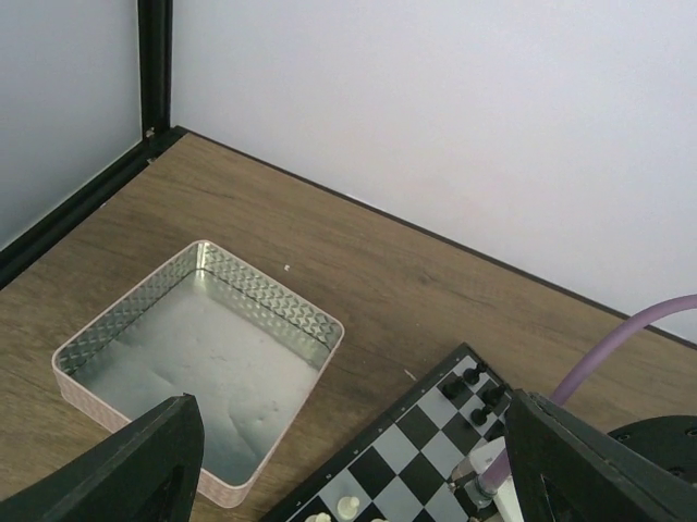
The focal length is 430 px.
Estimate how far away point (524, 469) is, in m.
0.086
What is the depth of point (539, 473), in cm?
7.9
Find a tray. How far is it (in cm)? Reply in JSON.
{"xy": [209, 328], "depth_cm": 40.9}
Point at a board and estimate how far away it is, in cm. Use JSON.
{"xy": [395, 467], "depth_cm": 36.2}
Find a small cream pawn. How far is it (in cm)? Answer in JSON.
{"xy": [346, 505], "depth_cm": 32.2}
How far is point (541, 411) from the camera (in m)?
0.079
